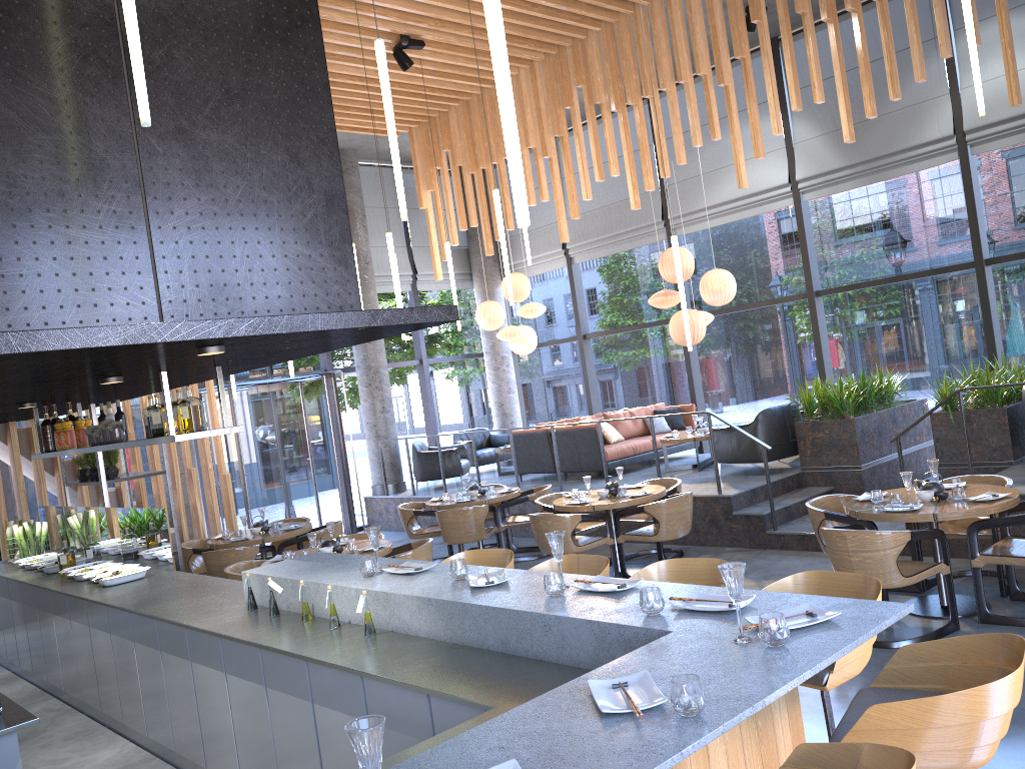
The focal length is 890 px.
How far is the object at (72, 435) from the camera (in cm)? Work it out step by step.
Edge pixels: (69, 415), (69, 449)
Real size ≈ 26.2 cm
Size in pixels = 449 − 415 = 34 px
Depth = focal length × real size ÷ size in pixels = 890 × 26.2 ÷ 34 = 685.8 cm
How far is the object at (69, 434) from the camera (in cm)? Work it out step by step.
Edge pixels: (66, 415), (72, 449)
Real size ≈ 25.6 cm
Size in pixels = √((72 − 66)² + (449 − 415)²) = 35 px
Depth = focal length × real size ÷ size in pixels = 890 × 25.6 ÷ 35 = 651.0 cm
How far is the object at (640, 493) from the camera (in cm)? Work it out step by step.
Edge pixels: (625, 494), (651, 492)
Real size ≈ 24.8 cm
Size in pixels = √((651 − 625)² + (494 − 492)²) = 26 px
Depth = focal length × real size ÷ size in pixels = 890 × 24.8 ÷ 26 = 848.9 cm
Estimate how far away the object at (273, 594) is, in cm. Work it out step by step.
Edge pixels: (270, 577), (272, 617)
Real size ≈ 21.0 cm
Size in pixels = √((272 − 270)² + (617 − 577)²) = 40 px
Depth = focal length × real size ÷ size in pixels = 890 × 21.0 ÷ 40 = 467.2 cm
